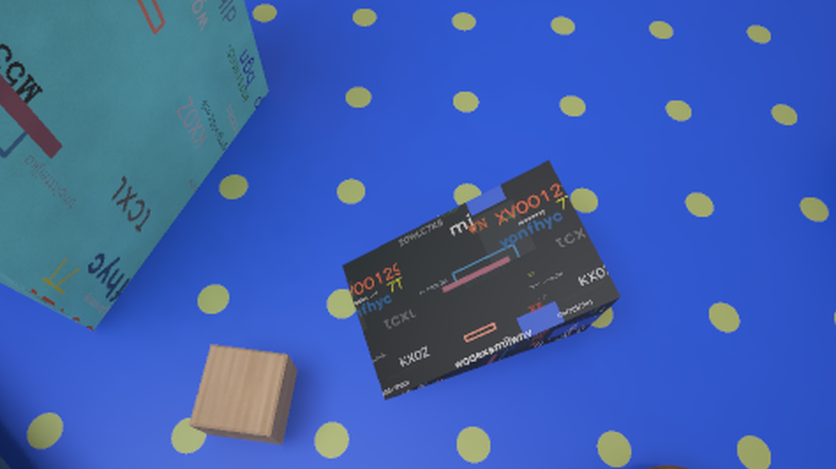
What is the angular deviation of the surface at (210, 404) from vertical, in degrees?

roughly 90°

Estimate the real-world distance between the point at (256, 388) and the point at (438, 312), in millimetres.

roughly 79 millimetres

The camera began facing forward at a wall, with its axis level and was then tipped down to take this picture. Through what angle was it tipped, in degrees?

roughly 65°

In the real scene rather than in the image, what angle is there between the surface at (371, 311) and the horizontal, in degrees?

roughly 26°

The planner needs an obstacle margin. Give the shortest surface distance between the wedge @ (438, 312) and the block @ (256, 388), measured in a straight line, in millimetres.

roughly 31 millimetres

